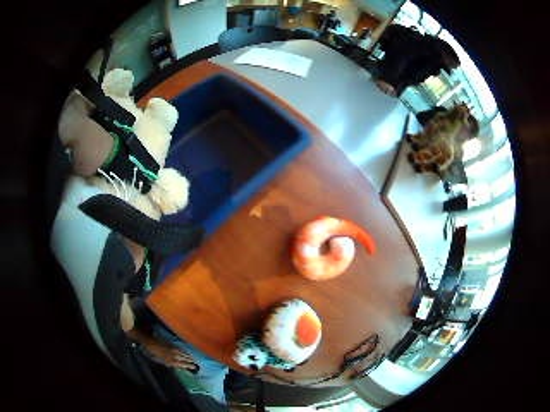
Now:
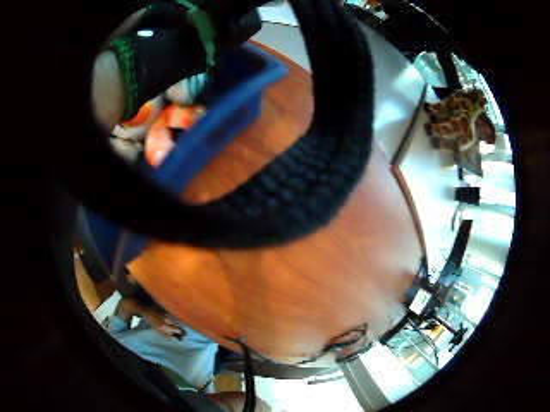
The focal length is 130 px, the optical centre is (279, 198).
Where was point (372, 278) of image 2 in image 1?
[374, 296]
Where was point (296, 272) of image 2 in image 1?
[309, 294]
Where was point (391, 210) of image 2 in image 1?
[382, 235]
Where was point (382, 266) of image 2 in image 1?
[381, 284]
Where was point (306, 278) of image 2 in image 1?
[318, 300]
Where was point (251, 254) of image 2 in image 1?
[271, 281]
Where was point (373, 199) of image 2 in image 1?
[367, 228]
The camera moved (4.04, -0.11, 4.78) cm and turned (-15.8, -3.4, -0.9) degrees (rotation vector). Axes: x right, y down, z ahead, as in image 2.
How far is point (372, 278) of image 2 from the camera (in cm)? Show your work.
Match in image 1: (374, 296)
Lens distortion: too large to triangulate
Depth ≈ 22.4 cm
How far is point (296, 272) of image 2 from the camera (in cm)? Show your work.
Match in image 1: (309, 294)
Lens distortion: too large to triangulate
Depth ≈ 19.7 cm
